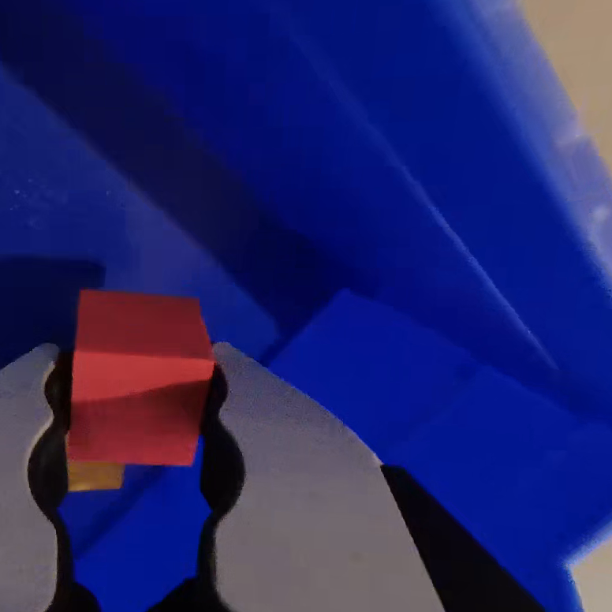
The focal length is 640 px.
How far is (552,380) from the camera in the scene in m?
0.136

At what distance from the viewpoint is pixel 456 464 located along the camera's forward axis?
0.486 ft

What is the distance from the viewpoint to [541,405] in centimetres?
14.7

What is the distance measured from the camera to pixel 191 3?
3.78 inches
